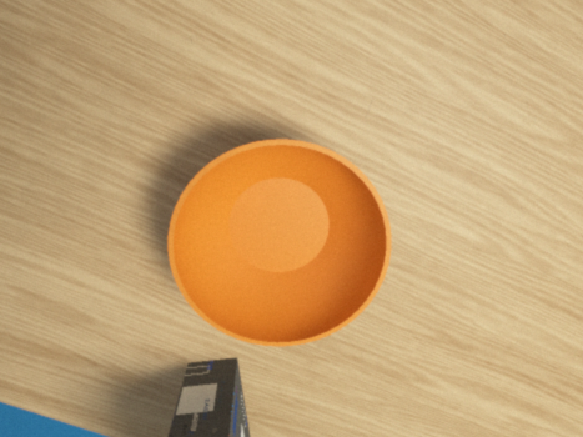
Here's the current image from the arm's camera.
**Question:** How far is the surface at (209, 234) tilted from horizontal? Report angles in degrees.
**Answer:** Roughly 47°

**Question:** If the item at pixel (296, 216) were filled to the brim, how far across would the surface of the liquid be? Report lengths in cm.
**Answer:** Roughly 13.2 centimetres

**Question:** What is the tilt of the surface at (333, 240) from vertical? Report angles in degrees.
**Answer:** Roughly 49°

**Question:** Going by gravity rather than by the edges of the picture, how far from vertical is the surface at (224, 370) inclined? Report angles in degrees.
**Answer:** Roughly 0°

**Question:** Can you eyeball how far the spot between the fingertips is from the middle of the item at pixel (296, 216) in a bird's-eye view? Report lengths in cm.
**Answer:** Roughly 3.6 centimetres

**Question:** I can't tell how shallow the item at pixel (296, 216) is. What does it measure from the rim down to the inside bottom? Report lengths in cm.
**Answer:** Roughly 4.6 centimetres

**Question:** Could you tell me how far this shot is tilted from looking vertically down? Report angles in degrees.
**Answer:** Roughly 19°

